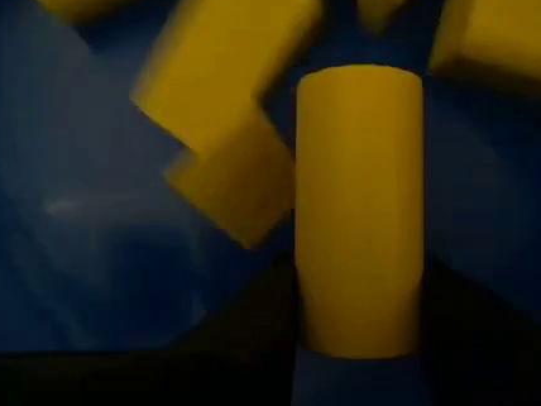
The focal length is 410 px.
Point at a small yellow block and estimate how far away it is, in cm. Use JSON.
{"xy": [233, 180], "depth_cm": 12.7}
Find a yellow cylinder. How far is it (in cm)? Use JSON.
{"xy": [359, 100], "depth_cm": 8.2}
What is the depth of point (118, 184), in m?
0.128
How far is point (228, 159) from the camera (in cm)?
12.6
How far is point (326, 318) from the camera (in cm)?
8.1
